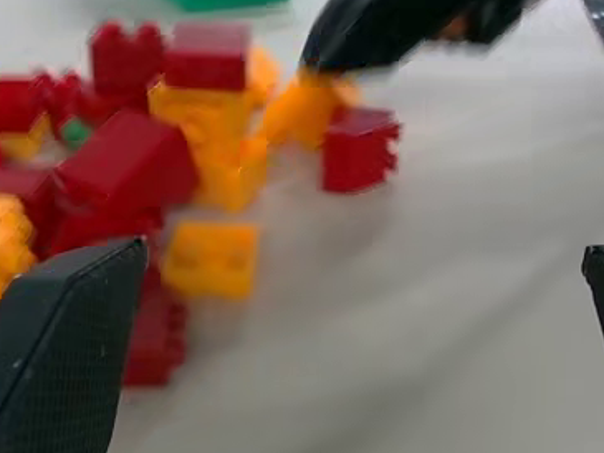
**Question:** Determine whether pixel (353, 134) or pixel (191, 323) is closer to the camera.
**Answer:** Pixel (191, 323) is the nearer one.

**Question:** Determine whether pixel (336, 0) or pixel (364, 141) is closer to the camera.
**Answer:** Pixel (336, 0) is the nearer one.

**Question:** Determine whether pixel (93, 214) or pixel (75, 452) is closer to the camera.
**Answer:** Pixel (75, 452) is the nearer one.

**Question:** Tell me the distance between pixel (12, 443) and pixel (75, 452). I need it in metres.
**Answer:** It's about 0.014 m.

